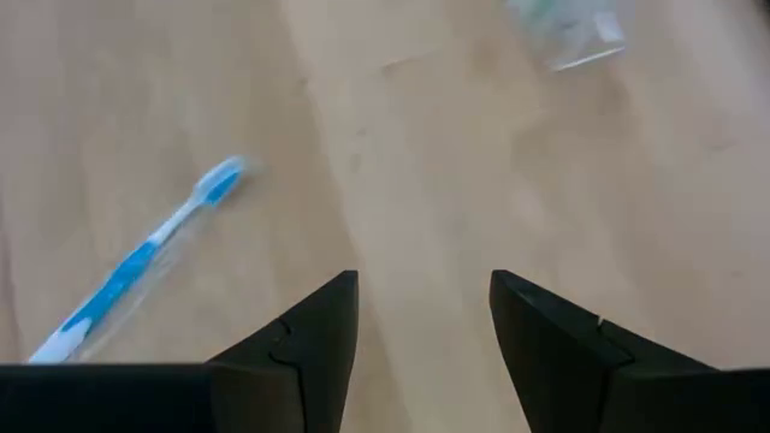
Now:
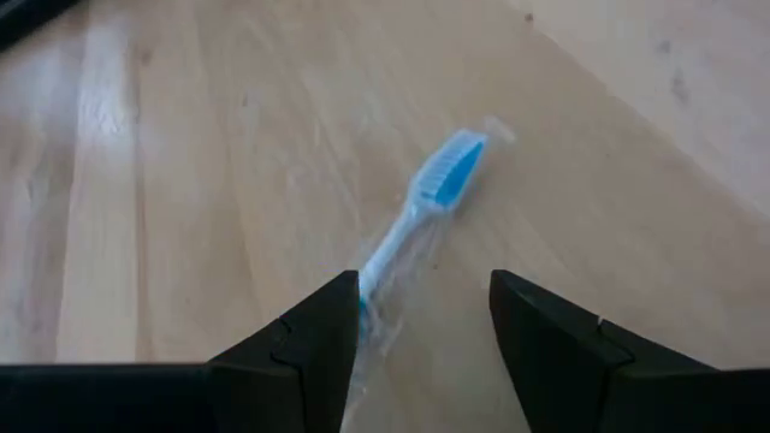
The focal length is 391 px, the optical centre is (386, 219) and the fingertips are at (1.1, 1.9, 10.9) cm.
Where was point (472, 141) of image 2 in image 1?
[233, 169]
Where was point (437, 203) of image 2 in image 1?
[207, 201]
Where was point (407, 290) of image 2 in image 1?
[181, 248]
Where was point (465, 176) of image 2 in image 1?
[224, 189]
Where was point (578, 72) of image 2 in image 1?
[312, 135]
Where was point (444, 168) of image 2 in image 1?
[213, 183]
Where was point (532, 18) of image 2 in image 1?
[306, 82]
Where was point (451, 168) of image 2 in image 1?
[217, 184]
